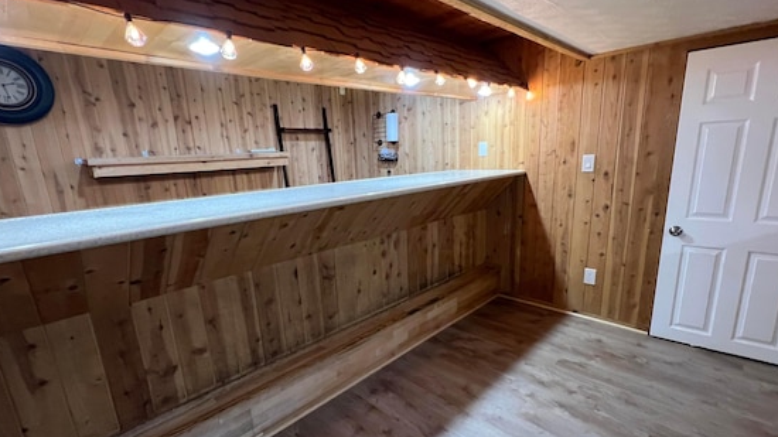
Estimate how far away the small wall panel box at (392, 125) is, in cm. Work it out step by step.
Edges: (392, 110), (392, 143)
True size ~ 37.6 cm
Size in pixels = 143 - 110 = 33 px
Focal length ~ 360 px
Distance from the camera = focal length * true size / size in pixels = 360 * 37.6 / 33 = 410.2 cm
